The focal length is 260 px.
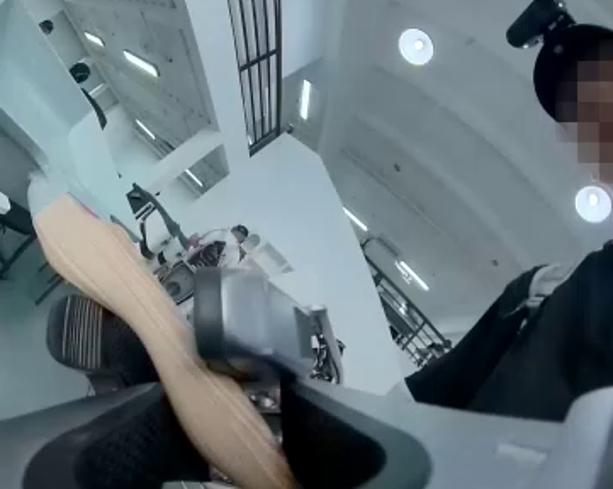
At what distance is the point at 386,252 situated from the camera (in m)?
8.52

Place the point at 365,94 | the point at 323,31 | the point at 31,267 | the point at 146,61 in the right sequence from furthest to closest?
the point at 365,94, the point at 323,31, the point at 146,61, the point at 31,267

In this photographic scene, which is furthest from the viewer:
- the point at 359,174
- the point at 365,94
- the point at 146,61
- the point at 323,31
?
the point at 359,174

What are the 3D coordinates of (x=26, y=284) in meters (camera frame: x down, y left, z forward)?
(0.259, 1.702, 0.957)

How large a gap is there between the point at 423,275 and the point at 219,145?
22.982 feet

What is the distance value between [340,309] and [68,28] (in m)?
8.14

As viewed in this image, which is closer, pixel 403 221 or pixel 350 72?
pixel 350 72

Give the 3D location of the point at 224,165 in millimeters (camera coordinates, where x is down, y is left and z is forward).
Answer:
(-1339, 1297, 4016)

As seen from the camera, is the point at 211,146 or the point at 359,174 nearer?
the point at 211,146

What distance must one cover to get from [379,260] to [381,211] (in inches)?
71.90

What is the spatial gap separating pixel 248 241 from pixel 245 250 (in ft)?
0.43

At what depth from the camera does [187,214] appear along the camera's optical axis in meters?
3.75

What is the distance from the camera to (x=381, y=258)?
8523mm

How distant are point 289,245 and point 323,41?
138.19 inches

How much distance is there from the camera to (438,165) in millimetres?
5211

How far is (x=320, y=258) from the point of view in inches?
147.48

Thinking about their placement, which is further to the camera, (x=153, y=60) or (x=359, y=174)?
(x=359, y=174)

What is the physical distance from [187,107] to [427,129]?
14.576 ft

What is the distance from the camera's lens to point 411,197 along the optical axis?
6286 mm

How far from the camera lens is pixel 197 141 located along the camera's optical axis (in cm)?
315.4

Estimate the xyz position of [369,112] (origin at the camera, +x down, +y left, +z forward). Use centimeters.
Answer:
(-276.5, -145.3, 537.6)

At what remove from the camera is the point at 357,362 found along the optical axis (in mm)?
3279

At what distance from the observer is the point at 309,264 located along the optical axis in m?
3.69
